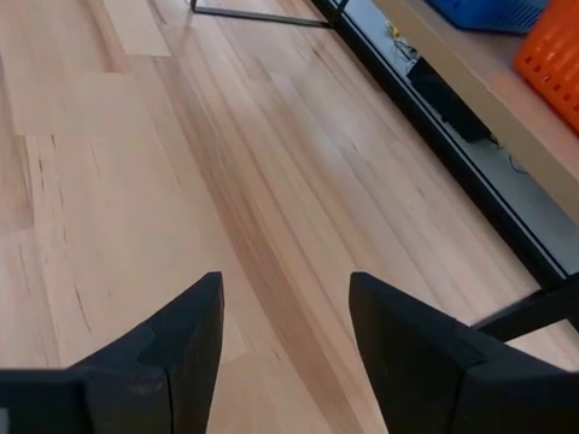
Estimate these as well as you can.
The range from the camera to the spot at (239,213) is 28.0 cm.
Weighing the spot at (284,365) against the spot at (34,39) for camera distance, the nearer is the spot at (284,365).
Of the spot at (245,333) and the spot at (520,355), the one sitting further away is the spot at (245,333).
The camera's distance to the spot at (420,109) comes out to 45.8 cm.
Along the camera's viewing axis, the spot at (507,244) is 40.3 cm out.
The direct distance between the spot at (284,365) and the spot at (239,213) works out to 10.8 cm.
